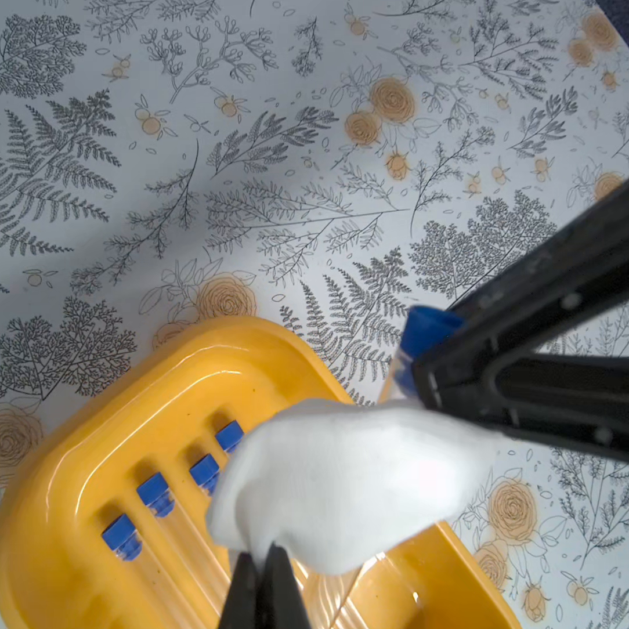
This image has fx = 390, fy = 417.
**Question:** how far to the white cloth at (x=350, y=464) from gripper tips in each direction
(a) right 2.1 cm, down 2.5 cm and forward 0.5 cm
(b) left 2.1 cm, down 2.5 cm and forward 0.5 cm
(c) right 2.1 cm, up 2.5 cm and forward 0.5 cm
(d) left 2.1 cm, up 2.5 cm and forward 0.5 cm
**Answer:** c

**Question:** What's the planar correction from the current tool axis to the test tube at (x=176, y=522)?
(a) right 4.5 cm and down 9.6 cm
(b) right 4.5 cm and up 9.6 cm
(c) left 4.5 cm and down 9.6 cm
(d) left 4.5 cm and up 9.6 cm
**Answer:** c

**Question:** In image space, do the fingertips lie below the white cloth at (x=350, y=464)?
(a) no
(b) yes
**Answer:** b

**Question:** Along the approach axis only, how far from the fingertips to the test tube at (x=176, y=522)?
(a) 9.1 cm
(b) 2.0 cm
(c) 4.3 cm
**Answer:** a

